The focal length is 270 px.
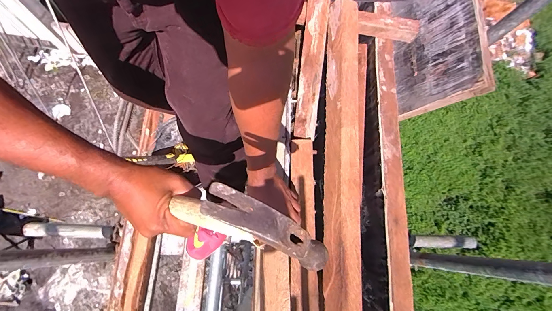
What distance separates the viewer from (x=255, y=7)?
0.232 m

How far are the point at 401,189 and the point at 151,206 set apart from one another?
55.4cm

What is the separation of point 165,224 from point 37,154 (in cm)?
15.2

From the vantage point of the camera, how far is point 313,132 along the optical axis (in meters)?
0.723

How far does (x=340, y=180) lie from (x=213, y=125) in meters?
0.275

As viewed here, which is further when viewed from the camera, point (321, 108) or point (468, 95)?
point (468, 95)

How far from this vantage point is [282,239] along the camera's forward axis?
207mm

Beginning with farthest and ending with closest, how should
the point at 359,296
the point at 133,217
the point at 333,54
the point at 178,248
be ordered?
the point at 178,248 → the point at 333,54 → the point at 359,296 → the point at 133,217

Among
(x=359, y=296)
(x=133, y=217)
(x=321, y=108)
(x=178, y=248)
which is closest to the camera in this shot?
(x=133, y=217)

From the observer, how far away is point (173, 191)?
1.132 ft

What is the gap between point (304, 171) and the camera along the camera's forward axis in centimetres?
65.6

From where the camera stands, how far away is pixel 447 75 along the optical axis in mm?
913

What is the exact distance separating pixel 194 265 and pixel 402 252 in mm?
683

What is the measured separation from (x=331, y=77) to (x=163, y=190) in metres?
0.471

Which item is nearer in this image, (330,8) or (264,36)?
(264,36)

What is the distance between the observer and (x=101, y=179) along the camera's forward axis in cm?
32.6

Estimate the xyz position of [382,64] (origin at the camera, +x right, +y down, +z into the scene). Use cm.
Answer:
(29.4, -25.2, 75.9)

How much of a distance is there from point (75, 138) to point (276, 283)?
0.401m

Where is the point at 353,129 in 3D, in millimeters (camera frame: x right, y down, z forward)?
(170, -56, 600)

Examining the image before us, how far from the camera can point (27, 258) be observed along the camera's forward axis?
692mm

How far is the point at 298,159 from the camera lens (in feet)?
2.181

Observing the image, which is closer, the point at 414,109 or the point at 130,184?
the point at 130,184

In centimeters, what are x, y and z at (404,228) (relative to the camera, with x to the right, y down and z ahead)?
(29.3, 16.6, 62.6)
